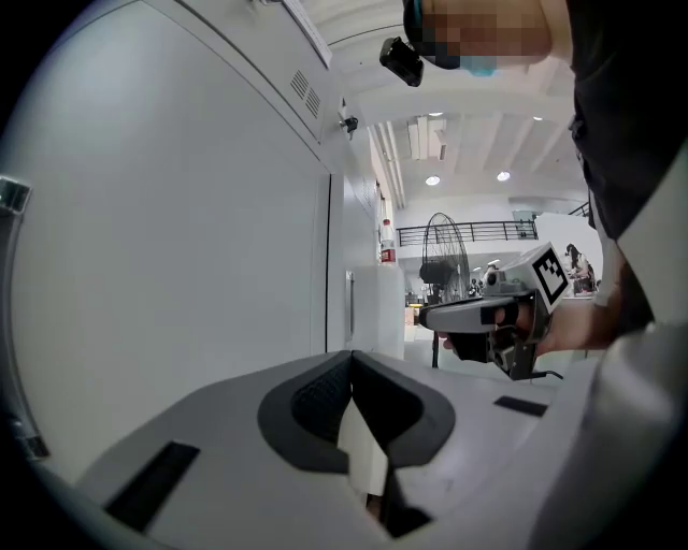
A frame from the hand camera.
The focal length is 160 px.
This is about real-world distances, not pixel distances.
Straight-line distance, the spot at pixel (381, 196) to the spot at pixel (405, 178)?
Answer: 1.02 meters
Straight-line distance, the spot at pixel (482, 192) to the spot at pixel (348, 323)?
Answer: 6.84 meters
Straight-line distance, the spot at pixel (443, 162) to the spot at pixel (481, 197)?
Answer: 2.20 meters
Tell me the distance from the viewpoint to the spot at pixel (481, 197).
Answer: 4.50 meters
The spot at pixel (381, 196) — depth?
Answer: 4.76 meters
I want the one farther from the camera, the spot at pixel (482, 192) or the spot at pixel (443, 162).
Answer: the spot at pixel (482, 192)
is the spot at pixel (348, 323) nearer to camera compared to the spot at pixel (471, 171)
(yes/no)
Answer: yes
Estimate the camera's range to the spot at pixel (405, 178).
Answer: 4.59 meters
